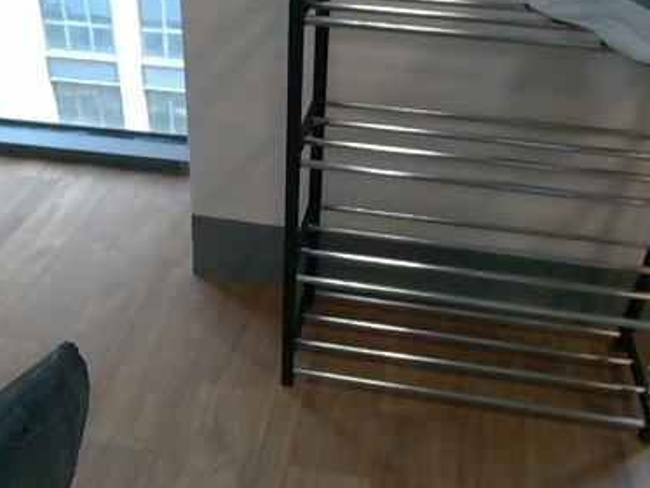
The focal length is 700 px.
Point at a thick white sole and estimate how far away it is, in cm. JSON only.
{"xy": [647, 37], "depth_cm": 54.6}
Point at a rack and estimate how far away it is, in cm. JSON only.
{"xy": [403, 304], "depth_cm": 101.0}
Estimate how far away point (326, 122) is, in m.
0.906
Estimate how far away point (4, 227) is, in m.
1.220
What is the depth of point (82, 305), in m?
1.049
